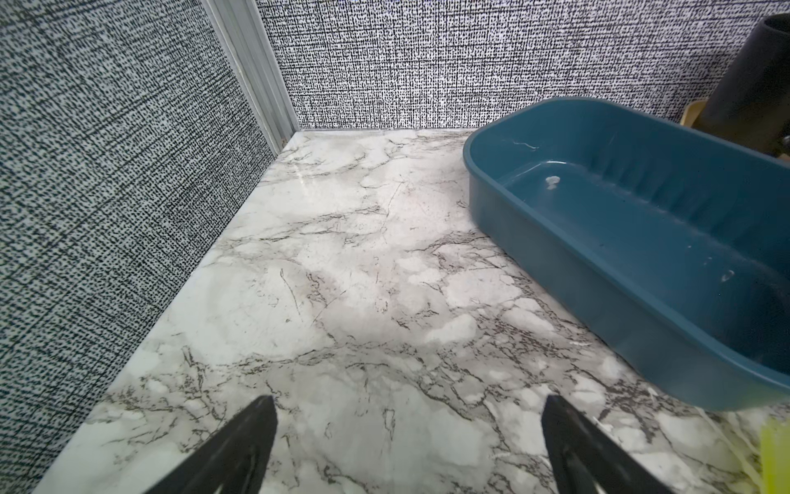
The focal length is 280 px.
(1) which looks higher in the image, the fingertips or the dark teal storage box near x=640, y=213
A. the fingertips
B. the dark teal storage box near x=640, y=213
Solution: B
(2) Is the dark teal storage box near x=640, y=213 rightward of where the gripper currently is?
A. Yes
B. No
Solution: A
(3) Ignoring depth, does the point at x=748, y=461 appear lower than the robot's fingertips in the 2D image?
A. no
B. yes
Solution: B
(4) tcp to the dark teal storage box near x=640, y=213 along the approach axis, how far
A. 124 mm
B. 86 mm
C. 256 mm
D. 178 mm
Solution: D
